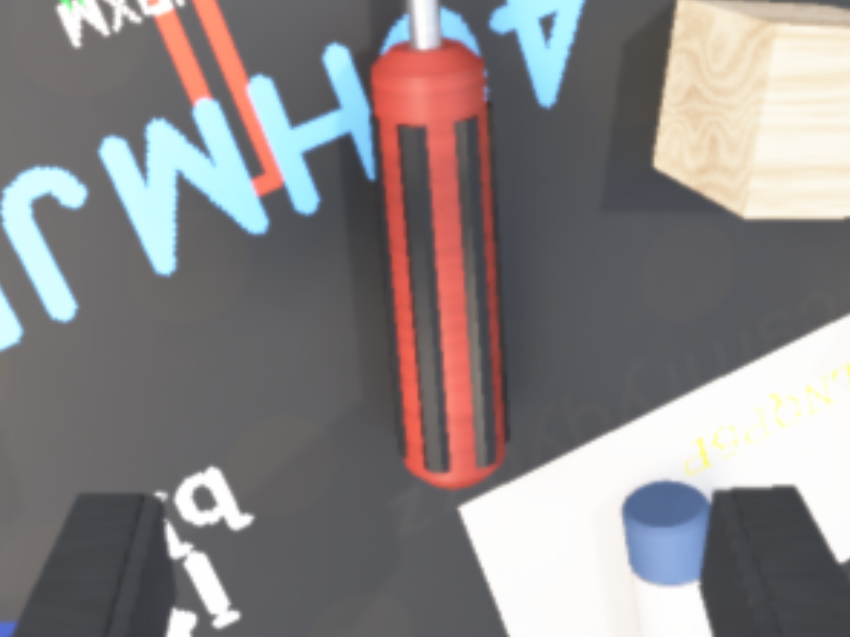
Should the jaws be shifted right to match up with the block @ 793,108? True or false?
True

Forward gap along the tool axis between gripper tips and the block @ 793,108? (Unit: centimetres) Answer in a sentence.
Ignoring sideways offset, the block @ 793,108 is ahead of the fingertips along the gripper's axis by 5.6 centimetres.

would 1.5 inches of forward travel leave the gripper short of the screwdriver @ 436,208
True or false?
True

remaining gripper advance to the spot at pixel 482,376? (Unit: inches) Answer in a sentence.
Measured along the approach axis, the fingertips are short of the spot at pixel 482,376 by 1.8 inches.

